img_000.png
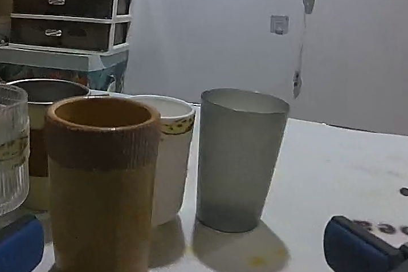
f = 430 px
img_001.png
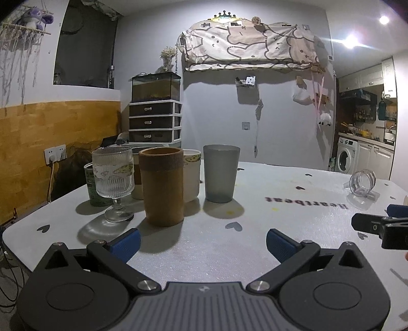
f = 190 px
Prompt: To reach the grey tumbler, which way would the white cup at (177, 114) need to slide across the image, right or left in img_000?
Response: Right.

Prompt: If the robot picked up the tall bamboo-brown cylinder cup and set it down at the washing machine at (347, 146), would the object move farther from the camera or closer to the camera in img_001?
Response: Farther.

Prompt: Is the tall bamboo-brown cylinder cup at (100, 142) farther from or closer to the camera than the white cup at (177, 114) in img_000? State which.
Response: Closer.

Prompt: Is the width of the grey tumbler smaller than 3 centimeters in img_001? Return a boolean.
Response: False

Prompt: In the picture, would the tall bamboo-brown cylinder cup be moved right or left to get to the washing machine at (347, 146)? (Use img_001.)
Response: Right.

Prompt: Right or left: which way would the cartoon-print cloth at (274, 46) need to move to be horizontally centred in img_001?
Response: Left.

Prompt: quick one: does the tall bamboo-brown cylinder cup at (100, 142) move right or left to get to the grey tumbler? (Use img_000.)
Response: Right.

